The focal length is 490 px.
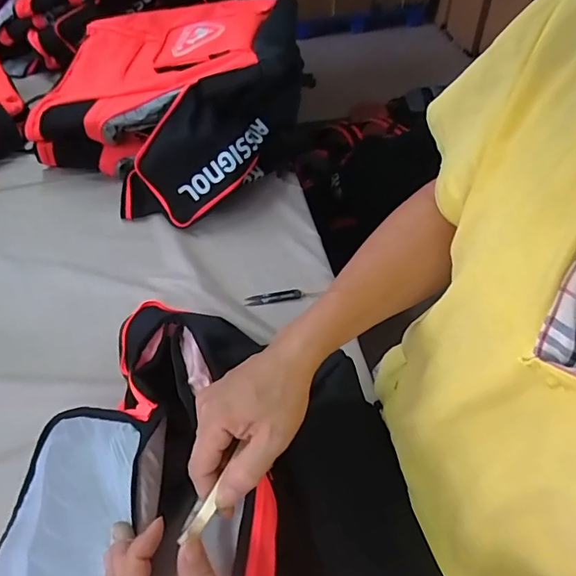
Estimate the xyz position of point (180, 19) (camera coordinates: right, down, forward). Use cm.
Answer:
(-25.7, -64.4, 116.4)

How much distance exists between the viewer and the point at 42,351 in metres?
0.796

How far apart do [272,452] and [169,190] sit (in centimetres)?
71.4

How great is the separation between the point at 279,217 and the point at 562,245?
30.68 inches

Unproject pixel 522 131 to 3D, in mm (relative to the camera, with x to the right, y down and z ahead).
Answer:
(150, -100, 309)

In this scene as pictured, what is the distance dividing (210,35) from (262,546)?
1044mm

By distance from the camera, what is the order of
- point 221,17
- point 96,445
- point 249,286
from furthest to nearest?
point 221,17 > point 249,286 > point 96,445

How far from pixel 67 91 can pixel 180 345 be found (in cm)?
81.8

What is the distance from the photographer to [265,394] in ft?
1.192

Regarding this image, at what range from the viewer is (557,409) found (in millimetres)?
275

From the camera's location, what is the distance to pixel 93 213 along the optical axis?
1.009 meters

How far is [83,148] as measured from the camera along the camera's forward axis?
1034 millimetres

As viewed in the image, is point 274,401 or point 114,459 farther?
point 114,459

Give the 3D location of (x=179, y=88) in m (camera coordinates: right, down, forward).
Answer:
(-0.213, -0.392, 0.953)

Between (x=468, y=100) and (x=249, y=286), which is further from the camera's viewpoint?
(x=249, y=286)

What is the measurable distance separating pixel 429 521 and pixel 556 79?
38.1 centimetres

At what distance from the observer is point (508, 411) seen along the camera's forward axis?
1.018 ft

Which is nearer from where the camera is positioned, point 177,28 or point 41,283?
point 41,283

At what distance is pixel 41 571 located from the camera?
42.0cm

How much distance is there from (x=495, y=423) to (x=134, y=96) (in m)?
0.931

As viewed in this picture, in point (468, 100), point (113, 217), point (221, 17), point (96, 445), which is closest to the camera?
point (468, 100)

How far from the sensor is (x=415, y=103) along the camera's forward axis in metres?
2.345

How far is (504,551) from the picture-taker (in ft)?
1.223
